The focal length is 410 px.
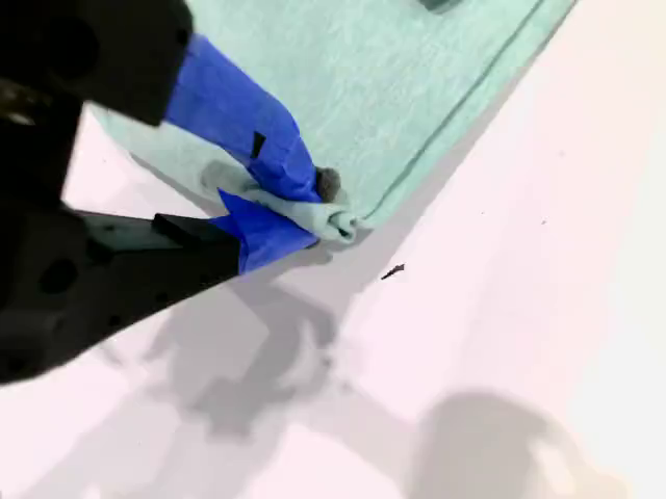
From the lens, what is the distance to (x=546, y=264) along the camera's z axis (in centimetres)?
8.5

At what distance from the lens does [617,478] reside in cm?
7.4

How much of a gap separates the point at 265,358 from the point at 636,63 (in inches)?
4.29

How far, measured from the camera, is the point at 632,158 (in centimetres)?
8.1

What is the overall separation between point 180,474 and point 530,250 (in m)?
0.115

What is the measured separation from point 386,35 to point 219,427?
0.116 metres

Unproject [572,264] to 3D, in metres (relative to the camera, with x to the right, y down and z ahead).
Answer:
(0.048, 0.002, 0.083)

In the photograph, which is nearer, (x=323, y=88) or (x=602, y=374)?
(x=602, y=374)

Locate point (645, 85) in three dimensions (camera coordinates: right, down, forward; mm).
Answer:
(62, -34, 81)

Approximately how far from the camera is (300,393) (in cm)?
10.7

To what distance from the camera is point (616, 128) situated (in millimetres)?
83

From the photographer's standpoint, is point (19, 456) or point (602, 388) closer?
point (602, 388)

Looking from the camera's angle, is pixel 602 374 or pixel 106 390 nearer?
pixel 602 374

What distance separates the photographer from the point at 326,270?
10.8 cm

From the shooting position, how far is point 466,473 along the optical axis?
8.5cm

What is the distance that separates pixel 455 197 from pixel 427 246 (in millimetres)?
13

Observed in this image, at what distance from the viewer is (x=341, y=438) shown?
100 mm

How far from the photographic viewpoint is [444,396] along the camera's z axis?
9.0cm

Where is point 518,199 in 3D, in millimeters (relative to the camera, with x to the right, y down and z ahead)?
(40, -12, 89)

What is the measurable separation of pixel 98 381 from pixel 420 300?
0.393 feet

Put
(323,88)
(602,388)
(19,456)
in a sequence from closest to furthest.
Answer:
1. (602,388)
2. (323,88)
3. (19,456)

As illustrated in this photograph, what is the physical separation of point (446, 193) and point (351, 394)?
0.054 meters

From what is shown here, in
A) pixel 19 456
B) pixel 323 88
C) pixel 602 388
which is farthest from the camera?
pixel 19 456
